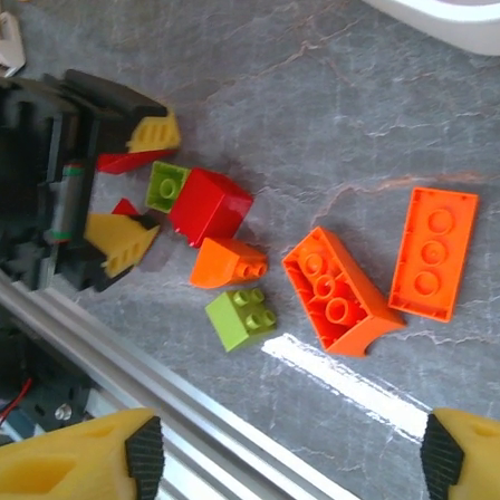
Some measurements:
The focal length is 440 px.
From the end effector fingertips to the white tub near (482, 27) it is sixteen centimetres.
